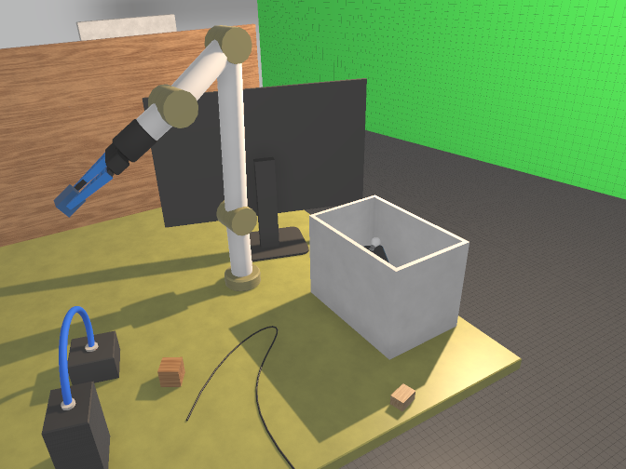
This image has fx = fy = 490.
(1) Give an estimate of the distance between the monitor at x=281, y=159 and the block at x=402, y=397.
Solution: 723 millimetres
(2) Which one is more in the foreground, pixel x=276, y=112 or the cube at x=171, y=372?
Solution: the cube at x=171, y=372
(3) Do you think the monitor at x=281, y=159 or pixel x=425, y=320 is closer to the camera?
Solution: pixel x=425, y=320
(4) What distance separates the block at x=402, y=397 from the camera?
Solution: 927 millimetres
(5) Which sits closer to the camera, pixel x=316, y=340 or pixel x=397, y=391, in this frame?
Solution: pixel x=397, y=391
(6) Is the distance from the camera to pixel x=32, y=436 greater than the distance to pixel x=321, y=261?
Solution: no
